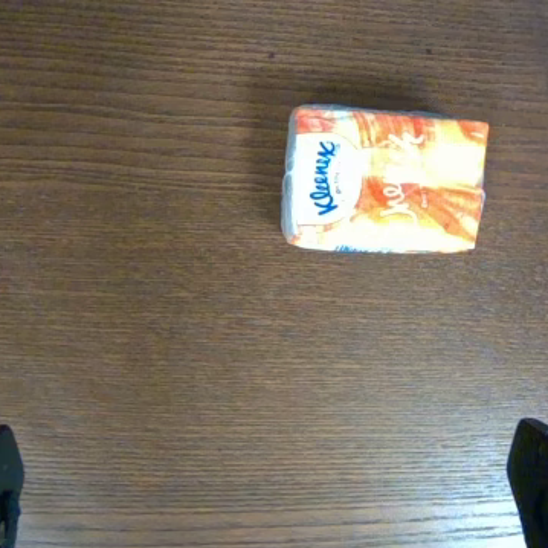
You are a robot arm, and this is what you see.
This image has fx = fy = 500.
* **the Kleenex pack located at <388, 182> breadth (inches):** 2.1
* **the Kleenex pack located at <388, 182> length (inches):** 3.0
* **the Kleenex pack located at <388, 182> depth from viewpoint (inches):** 7.4
